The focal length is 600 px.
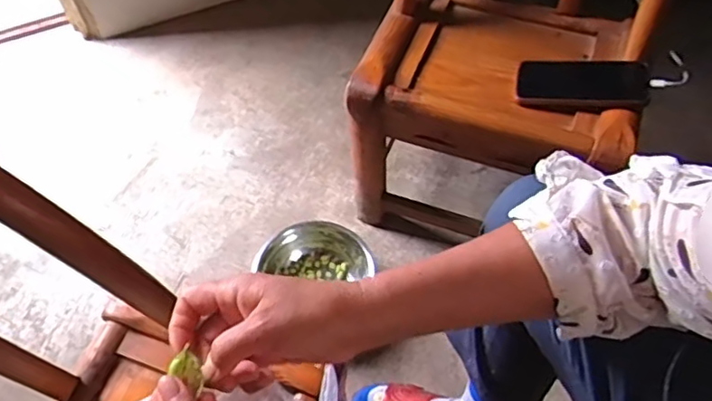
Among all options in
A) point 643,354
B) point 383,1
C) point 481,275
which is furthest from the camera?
point 383,1

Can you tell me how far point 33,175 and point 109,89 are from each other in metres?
0.260

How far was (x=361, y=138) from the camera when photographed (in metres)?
0.904

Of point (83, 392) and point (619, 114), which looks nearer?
point (83, 392)

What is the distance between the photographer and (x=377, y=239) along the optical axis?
107.5 cm

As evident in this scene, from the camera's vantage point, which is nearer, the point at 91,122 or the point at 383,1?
the point at 91,122

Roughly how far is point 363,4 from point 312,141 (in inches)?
20.36

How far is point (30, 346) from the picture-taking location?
0.982 metres

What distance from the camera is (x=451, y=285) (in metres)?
0.401

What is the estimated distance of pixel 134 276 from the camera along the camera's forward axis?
1.918ft

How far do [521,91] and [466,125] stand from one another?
9.1 cm

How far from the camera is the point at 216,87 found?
1.297 meters

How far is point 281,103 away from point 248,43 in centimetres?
21.8

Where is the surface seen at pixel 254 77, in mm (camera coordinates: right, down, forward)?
(-220, -267, 1316)

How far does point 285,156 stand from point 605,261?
33.87 inches

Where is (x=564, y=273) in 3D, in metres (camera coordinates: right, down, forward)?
(0.140, 0.050, 0.411)

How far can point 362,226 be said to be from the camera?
109.0 cm

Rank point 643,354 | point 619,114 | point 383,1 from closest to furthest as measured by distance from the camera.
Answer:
point 643,354 → point 619,114 → point 383,1

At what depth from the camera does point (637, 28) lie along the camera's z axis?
801 millimetres

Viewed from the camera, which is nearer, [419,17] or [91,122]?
[419,17]

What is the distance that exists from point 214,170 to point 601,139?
71.5 centimetres

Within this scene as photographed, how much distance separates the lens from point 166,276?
3.455 feet

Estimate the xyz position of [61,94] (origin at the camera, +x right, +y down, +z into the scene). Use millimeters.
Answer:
(-639, -229, 1299)
